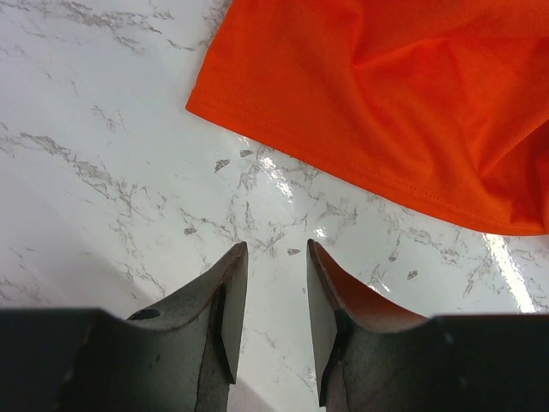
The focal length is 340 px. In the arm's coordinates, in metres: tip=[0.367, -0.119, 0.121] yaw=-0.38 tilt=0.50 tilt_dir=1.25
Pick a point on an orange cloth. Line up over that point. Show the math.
Orange cloth: at (416, 100)
Where the gripper would land: (282, 177)
Gap right in the image ~ 0.086 m
Gap up in the image ~ 0.056 m
Image right, in the arm's axes = (cos(yaw), sin(yaw)) = (cos(-0.38), sin(-0.38)) = (0.929, -0.371)
Image up, in the arm's axes = (-sin(yaw), cos(yaw)) = (0.371, 0.929)
Move = gap right * image right + gap up * image up = 0.086 * (0.929, -0.371) + 0.056 * (0.371, 0.929) = (0.101, 0.020) m
Goal = tip + move = (0.367, -0.119) + (0.101, 0.020) = (0.468, -0.099) m
Distance to move = sqrt(0.101**2 + 0.020**2) = 0.103 m
Already lined up (within 0.02 m)? 0.103 >= 0.02, so no
